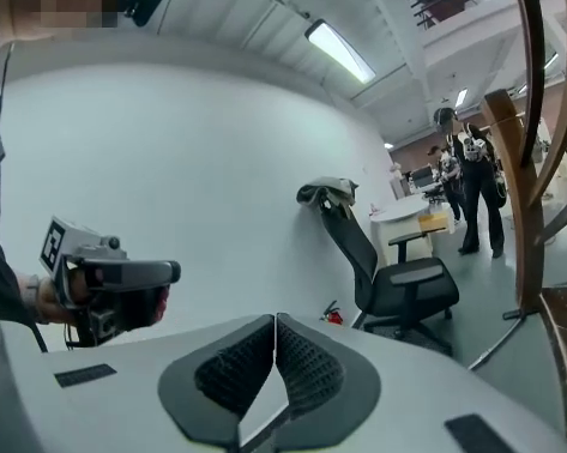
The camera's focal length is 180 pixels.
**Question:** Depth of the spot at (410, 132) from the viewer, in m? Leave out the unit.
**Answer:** 5.370

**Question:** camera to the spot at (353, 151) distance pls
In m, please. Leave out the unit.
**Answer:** 2.083

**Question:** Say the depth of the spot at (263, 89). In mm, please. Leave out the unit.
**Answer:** 1279

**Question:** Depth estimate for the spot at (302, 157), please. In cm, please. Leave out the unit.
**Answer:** 137.6

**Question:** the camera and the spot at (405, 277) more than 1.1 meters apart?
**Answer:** No

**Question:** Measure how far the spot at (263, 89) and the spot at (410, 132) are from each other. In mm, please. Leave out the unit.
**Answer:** 6674

